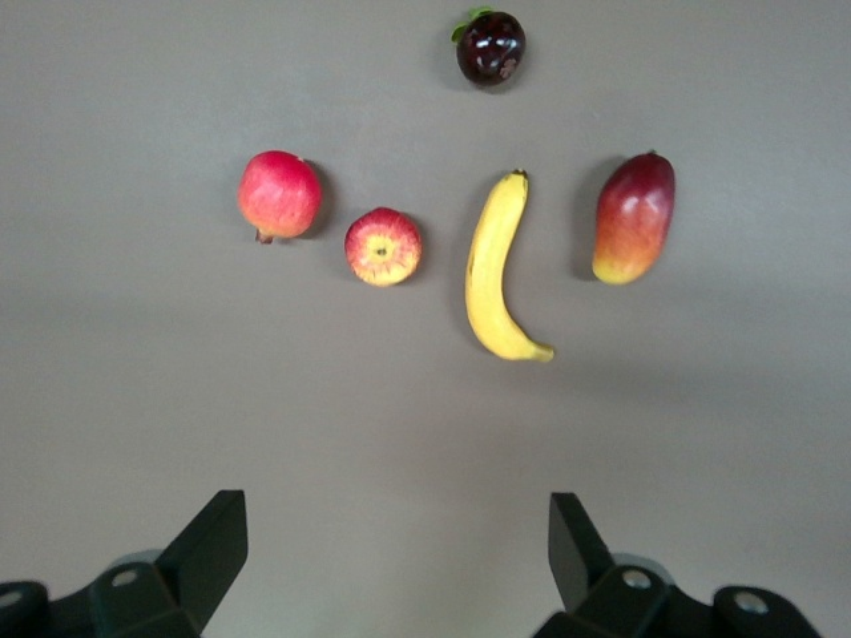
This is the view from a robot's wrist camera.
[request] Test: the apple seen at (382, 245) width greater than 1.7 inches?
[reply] yep
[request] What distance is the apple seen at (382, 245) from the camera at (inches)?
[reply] 18.5 inches.
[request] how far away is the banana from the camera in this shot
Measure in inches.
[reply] 20.1 inches or so.
